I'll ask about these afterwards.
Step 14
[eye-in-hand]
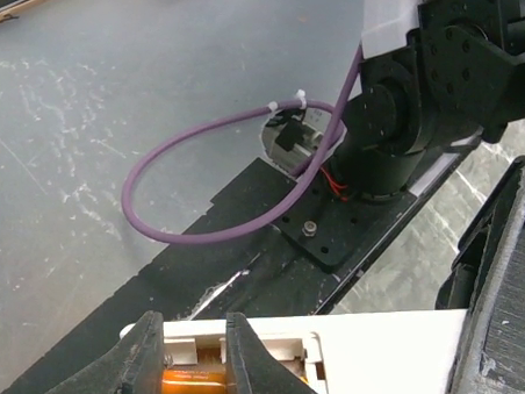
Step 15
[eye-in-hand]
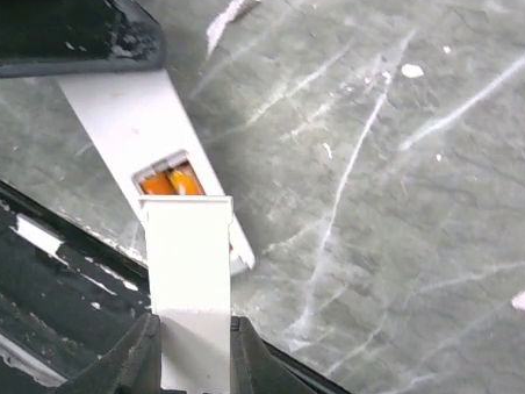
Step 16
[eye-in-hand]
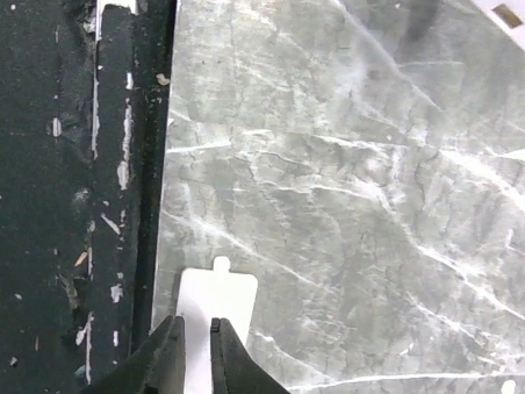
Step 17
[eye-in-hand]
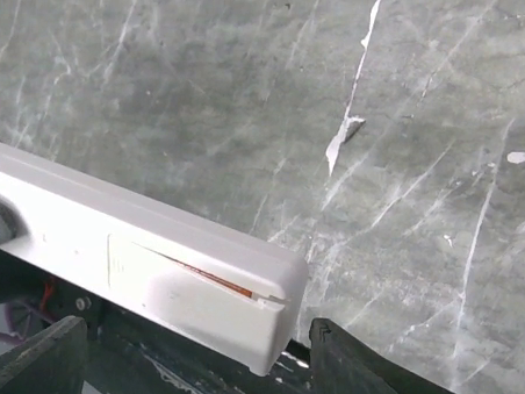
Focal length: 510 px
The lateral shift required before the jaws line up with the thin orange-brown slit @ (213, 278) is 0.5 cm to the right.
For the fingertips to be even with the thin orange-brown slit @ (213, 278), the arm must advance 1.0 cm.
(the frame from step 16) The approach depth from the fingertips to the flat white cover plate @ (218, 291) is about 1.5 cm.
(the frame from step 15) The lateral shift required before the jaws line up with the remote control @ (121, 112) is 2.8 cm to the left.
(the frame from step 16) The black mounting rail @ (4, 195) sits 6.6 cm from the gripper's fingertips.
